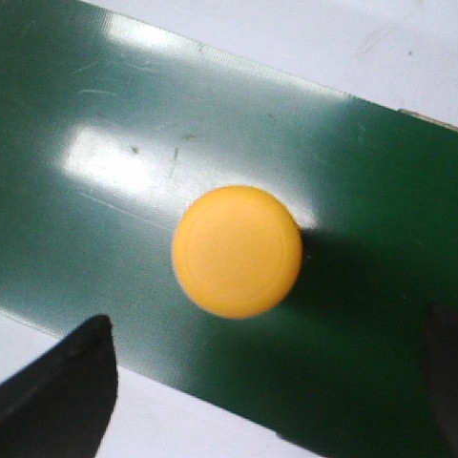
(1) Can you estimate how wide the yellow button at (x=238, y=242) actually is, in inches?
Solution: 1.4
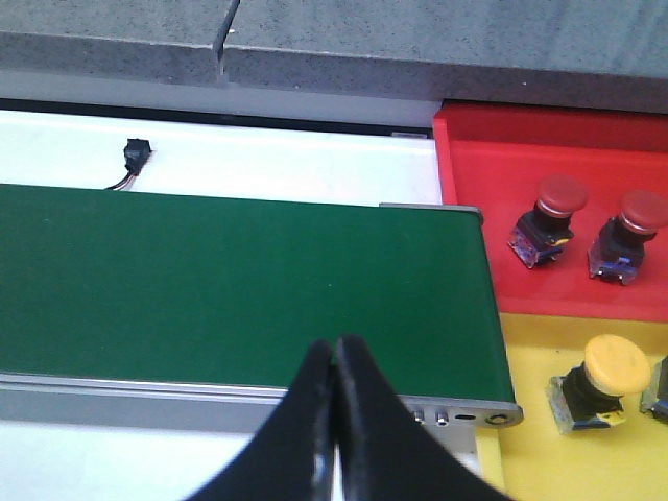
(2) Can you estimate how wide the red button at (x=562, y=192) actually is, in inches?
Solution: 1.4
